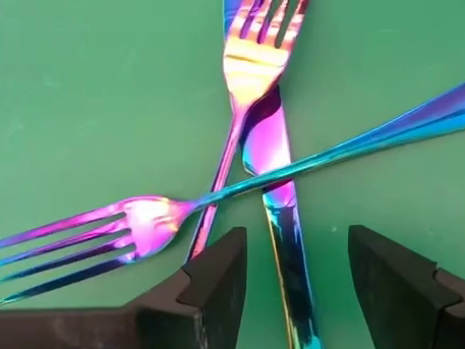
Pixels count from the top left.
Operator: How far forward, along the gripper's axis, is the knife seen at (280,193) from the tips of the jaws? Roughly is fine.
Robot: 1 in or so.
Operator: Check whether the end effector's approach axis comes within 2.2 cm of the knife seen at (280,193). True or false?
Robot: true
